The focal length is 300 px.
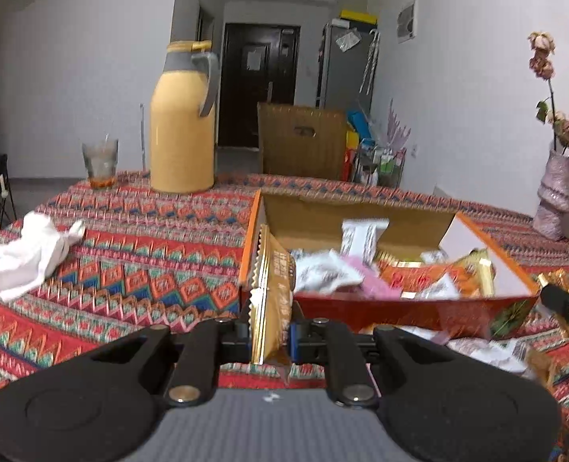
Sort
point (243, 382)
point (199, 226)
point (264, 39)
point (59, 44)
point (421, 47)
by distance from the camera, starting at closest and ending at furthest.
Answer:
point (243, 382)
point (199, 226)
point (421, 47)
point (59, 44)
point (264, 39)

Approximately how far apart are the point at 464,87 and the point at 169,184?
58.50 inches

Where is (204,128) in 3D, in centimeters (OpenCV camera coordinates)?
(-15.5, -20.1, 54.3)

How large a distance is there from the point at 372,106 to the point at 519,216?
7.981ft

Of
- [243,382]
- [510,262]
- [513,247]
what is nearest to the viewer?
[243,382]

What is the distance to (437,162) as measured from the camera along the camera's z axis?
154.6 centimetres

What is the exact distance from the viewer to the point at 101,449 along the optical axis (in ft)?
0.11

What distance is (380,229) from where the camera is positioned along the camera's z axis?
337mm

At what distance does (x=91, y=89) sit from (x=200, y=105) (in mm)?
2703

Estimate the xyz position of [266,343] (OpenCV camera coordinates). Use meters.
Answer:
(-0.006, 0.042, 0.105)

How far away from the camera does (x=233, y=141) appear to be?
183.83 inches

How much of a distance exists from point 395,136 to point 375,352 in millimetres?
2406

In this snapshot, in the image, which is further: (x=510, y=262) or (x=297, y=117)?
(x=297, y=117)

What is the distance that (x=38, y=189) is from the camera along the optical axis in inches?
97.72

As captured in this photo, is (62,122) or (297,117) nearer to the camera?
(297,117)

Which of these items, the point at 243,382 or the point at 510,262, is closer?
the point at 243,382

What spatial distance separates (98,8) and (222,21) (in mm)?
2354

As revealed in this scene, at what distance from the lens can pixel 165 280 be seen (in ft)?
1.04

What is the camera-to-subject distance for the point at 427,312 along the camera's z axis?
0.741 ft

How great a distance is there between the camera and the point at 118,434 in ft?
0.13

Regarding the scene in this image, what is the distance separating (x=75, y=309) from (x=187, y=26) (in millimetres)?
3201

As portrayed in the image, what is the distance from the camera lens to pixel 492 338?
0.842 ft

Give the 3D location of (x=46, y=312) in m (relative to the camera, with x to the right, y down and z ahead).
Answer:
(-0.250, 0.086, 0.231)
